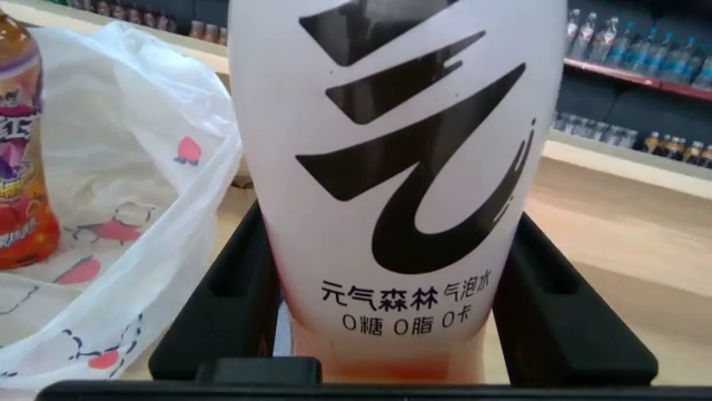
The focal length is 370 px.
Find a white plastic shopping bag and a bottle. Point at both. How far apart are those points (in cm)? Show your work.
White plastic shopping bag: at (141, 144), depth ≈ 37.0 cm
Bottle: at (28, 221), depth ≈ 30.5 cm
Offset across the image ≈ 9.4 cm
Depth offset = 37.0 − 30.5 = 6.5 cm
Straight-line distance = √(offset across the image² + depth offset²) = √(9.4² + 6.5²) = 11.4 cm
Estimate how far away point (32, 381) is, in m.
0.202
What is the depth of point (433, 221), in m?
0.068
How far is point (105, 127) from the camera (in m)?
0.365
